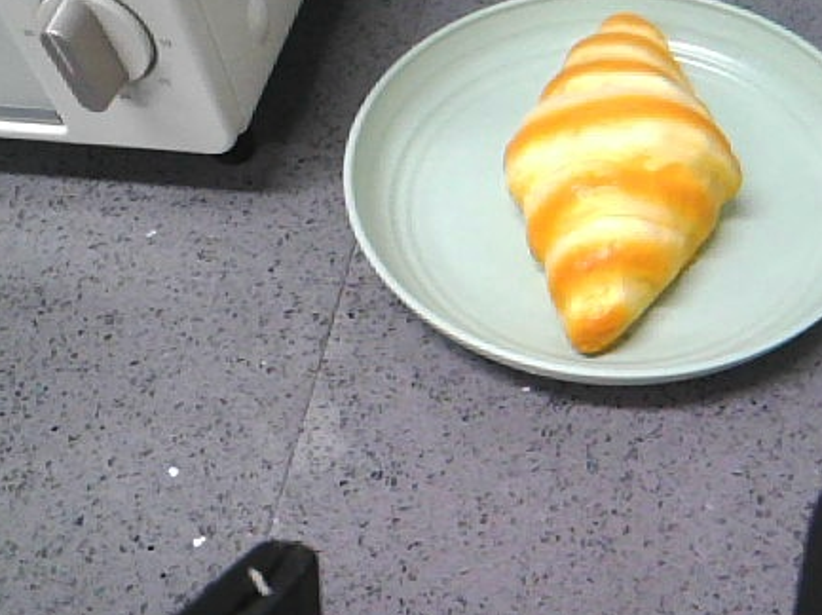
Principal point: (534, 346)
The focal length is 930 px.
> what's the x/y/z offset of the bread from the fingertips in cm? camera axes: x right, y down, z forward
(2.6, -9.1, 19.4)
